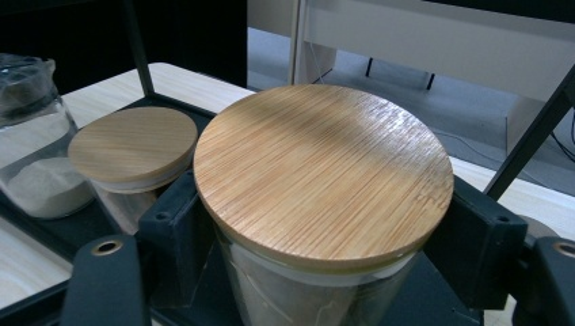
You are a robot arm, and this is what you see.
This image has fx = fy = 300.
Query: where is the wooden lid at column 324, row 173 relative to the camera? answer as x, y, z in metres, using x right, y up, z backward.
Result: (0.008, -0.002, -0.066)
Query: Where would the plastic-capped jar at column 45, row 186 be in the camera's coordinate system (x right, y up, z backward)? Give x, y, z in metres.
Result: (-0.170, -0.017, -0.206)
